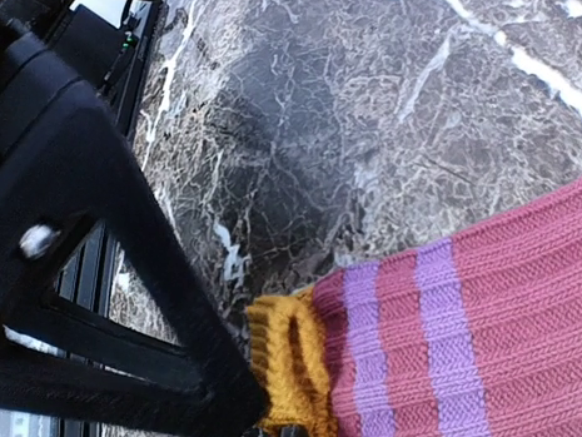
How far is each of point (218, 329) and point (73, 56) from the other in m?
0.282

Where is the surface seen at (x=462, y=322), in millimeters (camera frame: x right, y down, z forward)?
(37, 22, 85)

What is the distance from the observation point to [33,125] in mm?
60

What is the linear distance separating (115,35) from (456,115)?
0.934 ft

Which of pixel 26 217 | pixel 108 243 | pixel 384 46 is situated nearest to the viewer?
pixel 26 217

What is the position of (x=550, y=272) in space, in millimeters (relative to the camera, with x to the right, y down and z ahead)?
(53, 11, 76)

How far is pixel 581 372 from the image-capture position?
63 millimetres

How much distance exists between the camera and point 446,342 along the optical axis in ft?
0.278

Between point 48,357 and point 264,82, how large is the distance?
0.140m

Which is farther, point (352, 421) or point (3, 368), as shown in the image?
point (352, 421)

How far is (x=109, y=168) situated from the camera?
68 mm

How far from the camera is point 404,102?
0.123 metres

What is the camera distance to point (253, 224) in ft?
0.476

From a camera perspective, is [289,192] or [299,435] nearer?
[299,435]

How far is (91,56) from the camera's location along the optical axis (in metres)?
0.286

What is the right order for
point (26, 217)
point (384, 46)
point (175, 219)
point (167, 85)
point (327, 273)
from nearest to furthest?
point (26, 217)
point (327, 273)
point (384, 46)
point (175, 219)
point (167, 85)

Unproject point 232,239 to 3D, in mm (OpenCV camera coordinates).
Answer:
(-21, 7, 149)

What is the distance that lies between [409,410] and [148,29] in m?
0.350

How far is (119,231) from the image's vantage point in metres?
0.072

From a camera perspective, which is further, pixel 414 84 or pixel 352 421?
pixel 414 84

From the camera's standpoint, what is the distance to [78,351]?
0.104 metres

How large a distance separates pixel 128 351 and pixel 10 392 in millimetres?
43

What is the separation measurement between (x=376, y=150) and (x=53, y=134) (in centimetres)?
8.9
